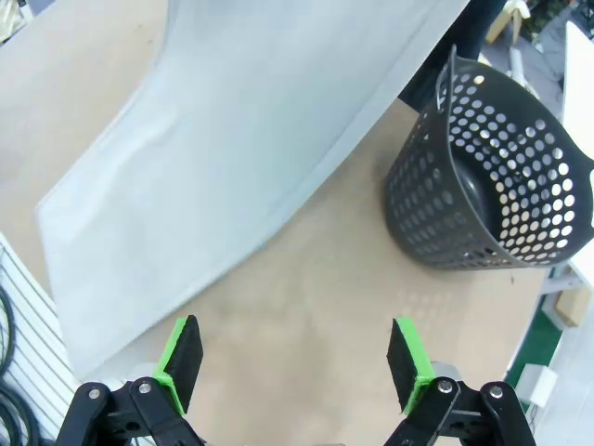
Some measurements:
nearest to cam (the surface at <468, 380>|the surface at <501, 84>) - the surface at <501, 84>
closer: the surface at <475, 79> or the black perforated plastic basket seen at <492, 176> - the surface at <475, 79>
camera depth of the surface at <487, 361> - 44.0 cm
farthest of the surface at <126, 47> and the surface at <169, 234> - the surface at <126, 47>
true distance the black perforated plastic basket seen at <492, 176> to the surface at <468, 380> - 31.7 cm
